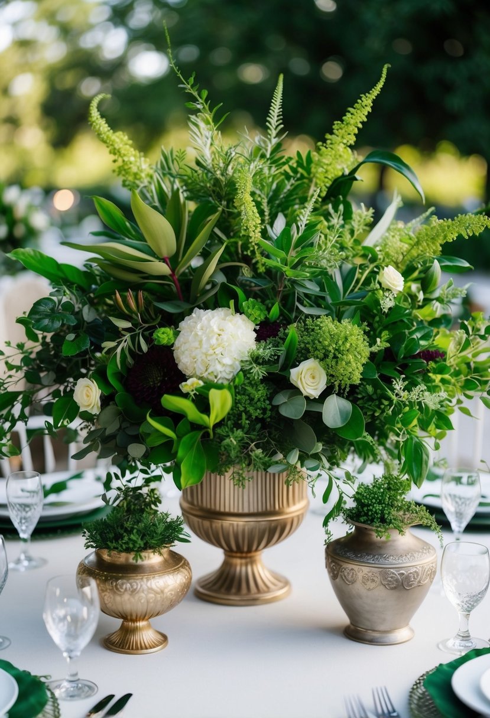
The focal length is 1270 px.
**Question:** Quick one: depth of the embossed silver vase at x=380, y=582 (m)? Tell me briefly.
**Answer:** 1.78 m, roughly.

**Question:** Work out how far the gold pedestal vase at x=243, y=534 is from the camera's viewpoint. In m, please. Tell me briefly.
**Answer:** Maybe 1.95 m.

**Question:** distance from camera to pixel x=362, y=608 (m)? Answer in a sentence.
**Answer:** I'd say 1.81 m.

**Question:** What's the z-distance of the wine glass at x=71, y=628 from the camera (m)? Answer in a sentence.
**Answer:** Its depth is about 1.62 m.

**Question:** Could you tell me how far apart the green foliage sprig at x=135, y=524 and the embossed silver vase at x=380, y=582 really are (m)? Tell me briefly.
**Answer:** 0.35 m or so.

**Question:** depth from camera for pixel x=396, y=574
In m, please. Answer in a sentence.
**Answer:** I'd estimate 1.77 m.

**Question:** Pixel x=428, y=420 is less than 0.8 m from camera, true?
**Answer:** No

